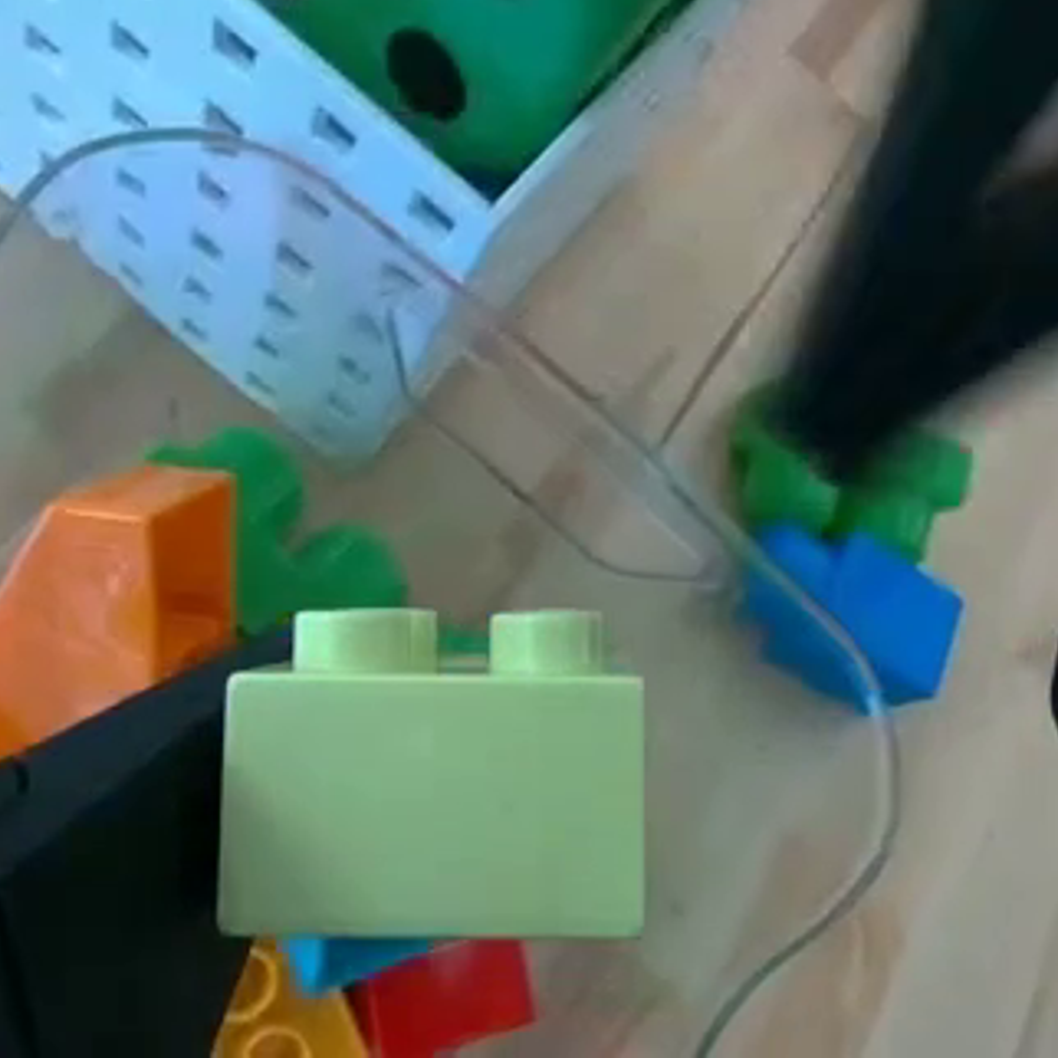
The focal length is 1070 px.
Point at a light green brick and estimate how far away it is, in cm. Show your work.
Location: (435, 793)
Edge pixels: (225, 773), (642, 773)
Size in the image = 642 − 225 = 417 px
Actual size ≈ 3.2 cm
Distance = focal length × actual size ÷ size in the image = 1070 × 3.2 ÷ 417 = 8.2 cm
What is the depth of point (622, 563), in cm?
29.2
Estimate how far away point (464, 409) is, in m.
0.288
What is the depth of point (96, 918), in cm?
6.8
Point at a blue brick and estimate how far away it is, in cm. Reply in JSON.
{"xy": [895, 609], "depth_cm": 28.5}
